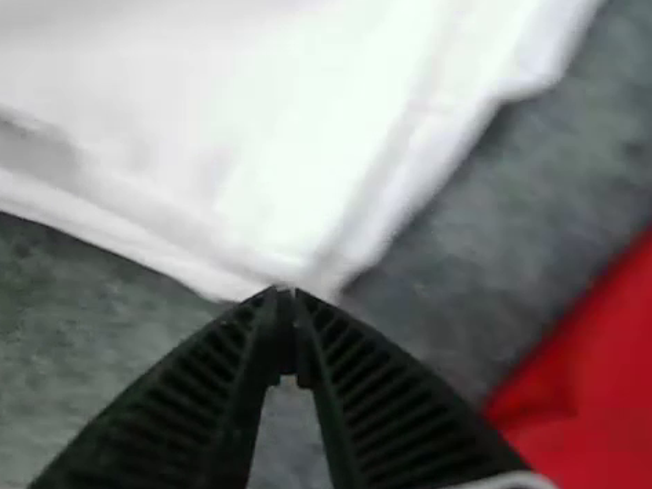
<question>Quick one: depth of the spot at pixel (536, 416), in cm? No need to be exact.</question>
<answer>14 centimeters</answer>
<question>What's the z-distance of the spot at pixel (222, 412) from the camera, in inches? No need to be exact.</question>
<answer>4 inches</answer>
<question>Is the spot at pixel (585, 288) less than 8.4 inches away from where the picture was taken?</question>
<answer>yes</answer>
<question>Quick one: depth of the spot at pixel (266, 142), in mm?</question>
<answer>135 millimeters</answer>
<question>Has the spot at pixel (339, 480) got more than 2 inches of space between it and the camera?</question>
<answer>yes</answer>
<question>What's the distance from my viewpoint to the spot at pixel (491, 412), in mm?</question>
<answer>154 millimeters</answer>
